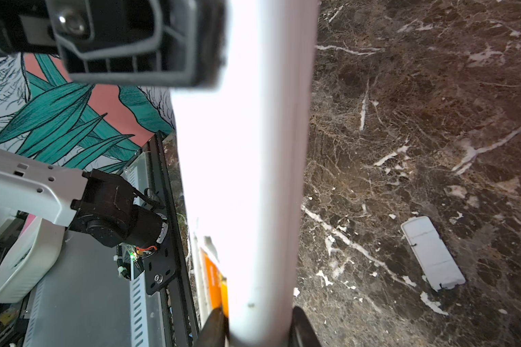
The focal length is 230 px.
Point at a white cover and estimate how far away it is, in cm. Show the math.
Pixel: (433, 252)
Endpoints: (418, 261), (445, 246)
Span in the image = √((445 - 418)² + (261 - 246)²) = 31 px
Real span ≈ 2.6 cm
Distance from the camera = focal length · real span / span in the image = 230 · 2.6 / 31 = 19.3 cm
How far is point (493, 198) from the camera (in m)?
0.205
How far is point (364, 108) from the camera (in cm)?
31.5
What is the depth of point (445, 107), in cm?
25.9
